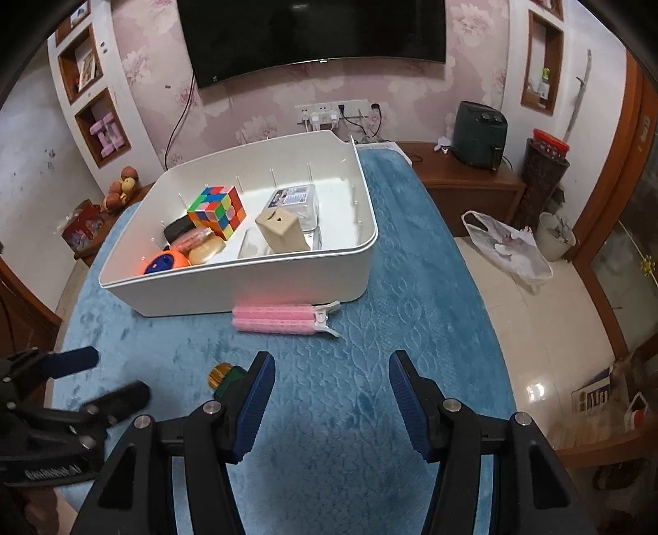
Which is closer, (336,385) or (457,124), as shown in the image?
(336,385)

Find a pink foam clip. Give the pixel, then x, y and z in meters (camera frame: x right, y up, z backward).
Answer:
(280,319), at (-0.048, -0.027, -0.230)

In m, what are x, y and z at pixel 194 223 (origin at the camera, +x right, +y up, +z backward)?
(-0.196, 0.095, -0.313)

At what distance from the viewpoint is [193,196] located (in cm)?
37.9

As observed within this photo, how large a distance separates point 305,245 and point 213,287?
0.097 meters

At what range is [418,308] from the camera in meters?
0.242

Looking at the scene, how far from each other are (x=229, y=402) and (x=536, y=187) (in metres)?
1.423

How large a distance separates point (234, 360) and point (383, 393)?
5.62 inches

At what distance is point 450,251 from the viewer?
0.911ft

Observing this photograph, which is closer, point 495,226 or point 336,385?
point 336,385

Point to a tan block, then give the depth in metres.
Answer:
[282,228], 0.207 metres

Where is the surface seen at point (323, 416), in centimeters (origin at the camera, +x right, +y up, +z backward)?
(-0.8, -10.5, -19.5)

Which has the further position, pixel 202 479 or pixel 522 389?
pixel 522 389

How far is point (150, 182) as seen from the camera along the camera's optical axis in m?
0.978

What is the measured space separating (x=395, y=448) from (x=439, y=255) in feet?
0.691

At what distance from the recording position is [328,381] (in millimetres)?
212

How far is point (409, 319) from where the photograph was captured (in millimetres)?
236

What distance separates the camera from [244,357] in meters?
0.230

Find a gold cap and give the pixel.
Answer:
(224, 377)

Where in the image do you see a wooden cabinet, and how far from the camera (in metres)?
(465, 181), 0.884 metres

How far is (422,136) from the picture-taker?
1.078m

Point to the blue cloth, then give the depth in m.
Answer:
[411, 288], 0.256 m

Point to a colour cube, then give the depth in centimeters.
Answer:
(217, 210), 29.0 centimeters
